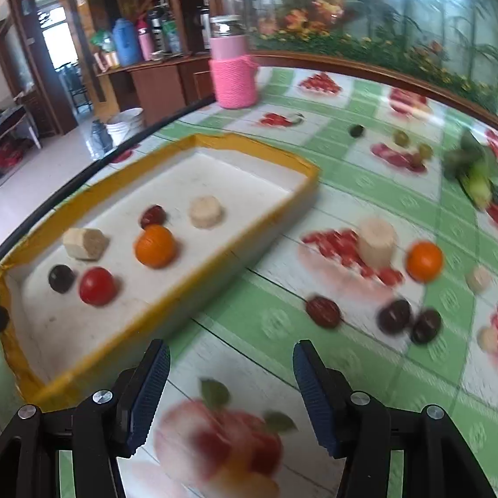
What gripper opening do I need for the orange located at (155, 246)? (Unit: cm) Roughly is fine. Around 3 cm.
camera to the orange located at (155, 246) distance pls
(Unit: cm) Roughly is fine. Around 21 cm.
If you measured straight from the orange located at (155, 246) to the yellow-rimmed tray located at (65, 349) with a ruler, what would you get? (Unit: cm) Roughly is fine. Around 12 cm.
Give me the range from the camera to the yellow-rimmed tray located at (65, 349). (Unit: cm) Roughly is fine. Around 19 cm.
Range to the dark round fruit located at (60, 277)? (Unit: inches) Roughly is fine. Around 9 in.
